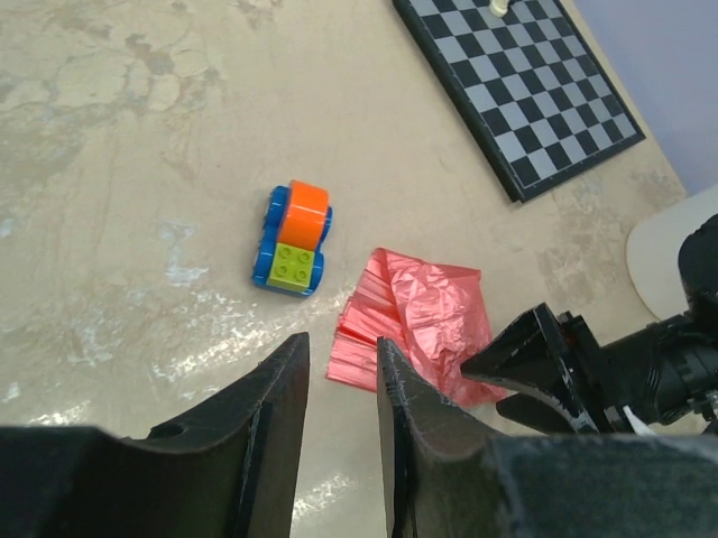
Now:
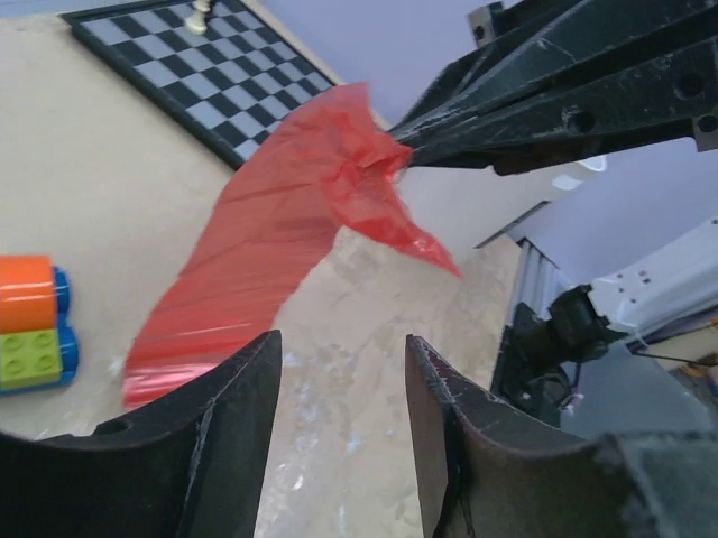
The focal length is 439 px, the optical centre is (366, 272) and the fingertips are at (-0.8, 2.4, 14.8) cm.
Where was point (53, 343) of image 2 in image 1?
[310, 263]
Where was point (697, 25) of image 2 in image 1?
out of view
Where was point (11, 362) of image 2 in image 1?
[281, 267]
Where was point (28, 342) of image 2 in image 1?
[295, 256]
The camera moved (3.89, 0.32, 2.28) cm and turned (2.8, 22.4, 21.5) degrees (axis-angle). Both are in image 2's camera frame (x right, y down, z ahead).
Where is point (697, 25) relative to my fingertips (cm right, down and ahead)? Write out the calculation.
Match in image 1: out of view, so can't triangulate
Depth ≈ 13.9 cm
Right of the camera = (x - centre x) · depth / focal length = (697 - 366) · 13.9 / 439 = 10.5 cm
Down from the camera = (y - centre y) · depth / focal length = (25 - 272) · 13.9 / 439 = -7.8 cm
From the fingertips = (right, down, depth) - fingertips = (10.5, -7.8, 13.9) - (-0.8, 2.4, 14.8) = (11.3, -10.2, -0.9) cm
Between the fingers? no
